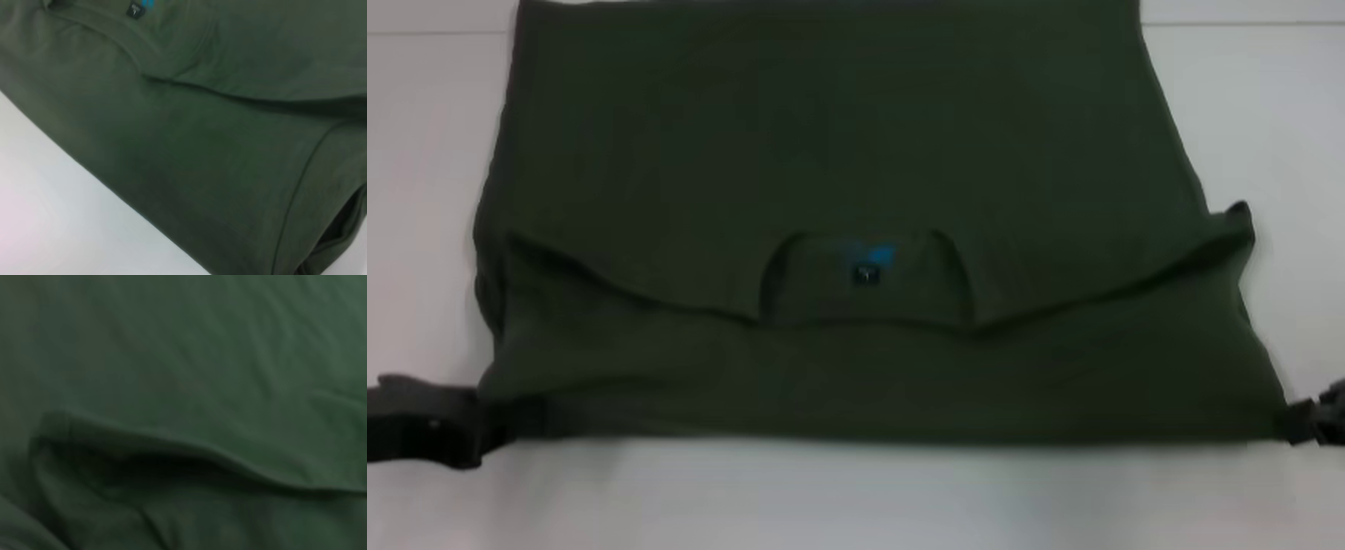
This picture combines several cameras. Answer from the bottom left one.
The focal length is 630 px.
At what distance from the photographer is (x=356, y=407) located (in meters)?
0.323

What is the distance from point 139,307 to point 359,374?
5.02 inches

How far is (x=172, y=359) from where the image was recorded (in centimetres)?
31.1

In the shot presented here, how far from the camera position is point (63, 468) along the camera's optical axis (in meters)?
0.247

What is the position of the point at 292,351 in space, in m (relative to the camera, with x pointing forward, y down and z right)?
(0.346, -0.034, 0.060)

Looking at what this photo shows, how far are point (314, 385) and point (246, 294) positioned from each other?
7.8cm

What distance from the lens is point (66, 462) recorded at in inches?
9.83

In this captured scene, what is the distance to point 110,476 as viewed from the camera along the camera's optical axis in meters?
0.250

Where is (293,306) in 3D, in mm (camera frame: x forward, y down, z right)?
(380, -64, 66)

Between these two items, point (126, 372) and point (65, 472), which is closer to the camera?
point (65, 472)

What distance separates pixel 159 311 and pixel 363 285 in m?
0.168

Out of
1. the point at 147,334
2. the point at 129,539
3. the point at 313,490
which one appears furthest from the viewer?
the point at 147,334

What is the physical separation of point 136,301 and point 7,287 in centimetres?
6.3

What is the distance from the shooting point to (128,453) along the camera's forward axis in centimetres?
25.3

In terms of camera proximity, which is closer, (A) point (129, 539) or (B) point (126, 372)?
(A) point (129, 539)

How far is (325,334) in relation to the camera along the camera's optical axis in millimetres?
369

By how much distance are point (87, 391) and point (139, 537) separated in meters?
0.076

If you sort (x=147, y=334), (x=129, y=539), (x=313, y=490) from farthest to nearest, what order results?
(x=147, y=334)
(x=313, y=490)
(x=129, y=539)

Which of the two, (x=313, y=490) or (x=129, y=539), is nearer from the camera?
(x=129, y=539)

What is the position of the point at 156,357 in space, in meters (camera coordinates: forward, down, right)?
(0.308, -0.026, -0.013)

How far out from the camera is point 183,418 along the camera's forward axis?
284 mm

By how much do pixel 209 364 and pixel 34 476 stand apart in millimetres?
114

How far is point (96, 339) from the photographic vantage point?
11.95 inches
